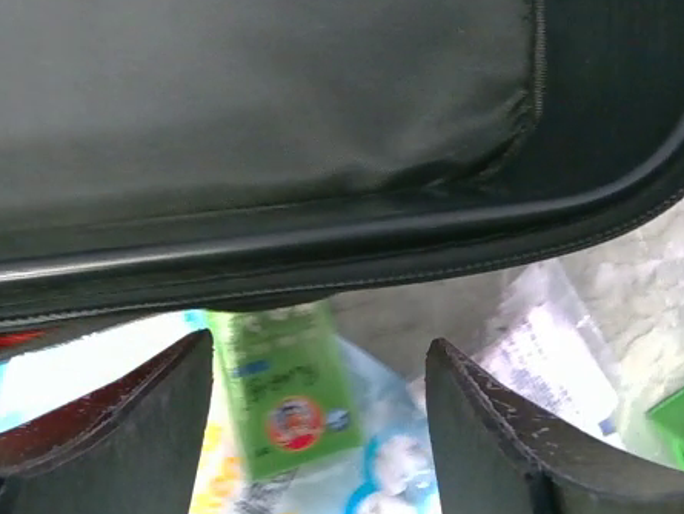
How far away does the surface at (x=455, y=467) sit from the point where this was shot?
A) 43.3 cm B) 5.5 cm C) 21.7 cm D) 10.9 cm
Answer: D)
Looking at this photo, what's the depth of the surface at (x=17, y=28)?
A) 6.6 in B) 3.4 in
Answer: A)
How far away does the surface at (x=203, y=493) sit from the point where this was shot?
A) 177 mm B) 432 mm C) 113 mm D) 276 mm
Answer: A)
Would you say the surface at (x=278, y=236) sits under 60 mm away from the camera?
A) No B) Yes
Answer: A)
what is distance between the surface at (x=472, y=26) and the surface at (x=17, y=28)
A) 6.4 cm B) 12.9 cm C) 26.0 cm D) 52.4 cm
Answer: B)
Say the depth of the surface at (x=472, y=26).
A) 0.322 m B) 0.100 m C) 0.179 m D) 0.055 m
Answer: C)
